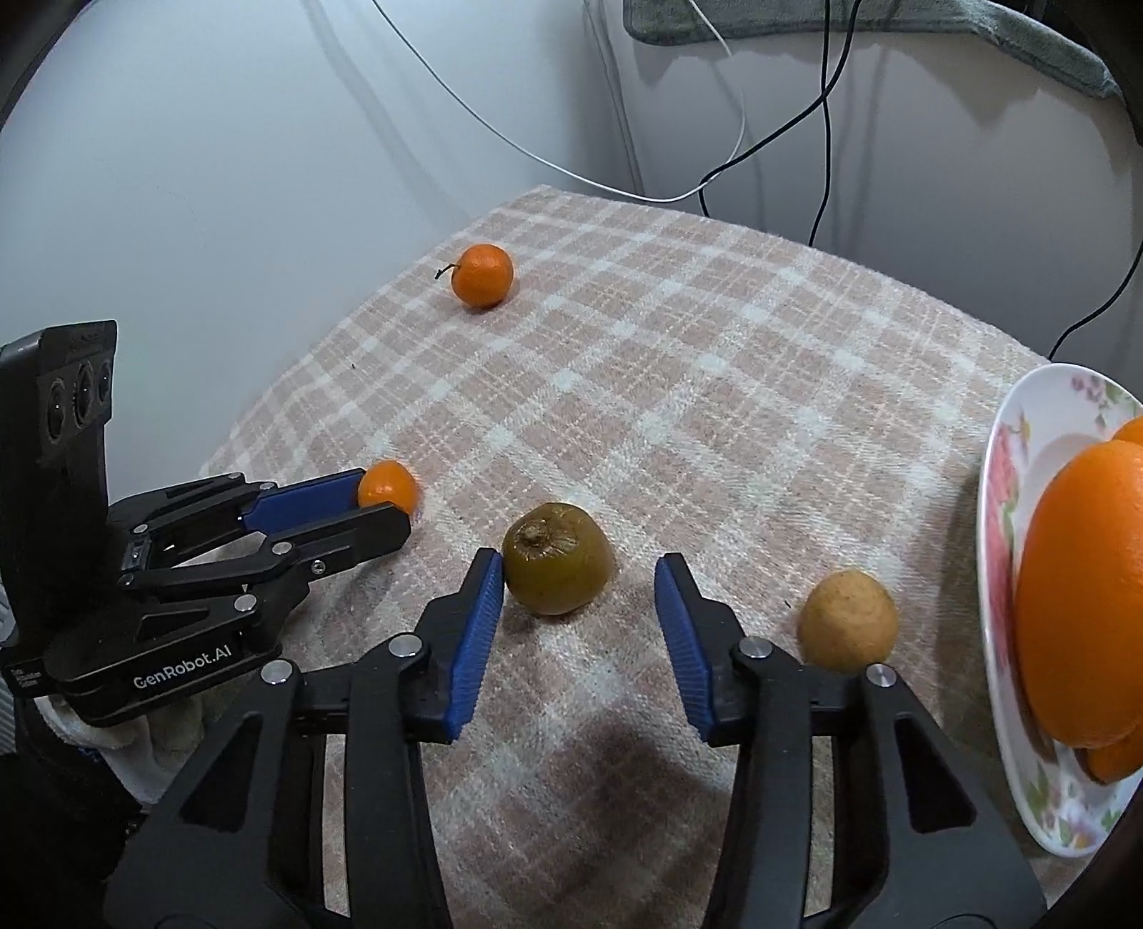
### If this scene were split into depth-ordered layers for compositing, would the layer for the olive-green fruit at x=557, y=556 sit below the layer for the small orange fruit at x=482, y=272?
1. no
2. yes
1

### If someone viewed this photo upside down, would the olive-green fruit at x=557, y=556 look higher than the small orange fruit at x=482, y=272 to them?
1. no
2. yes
2

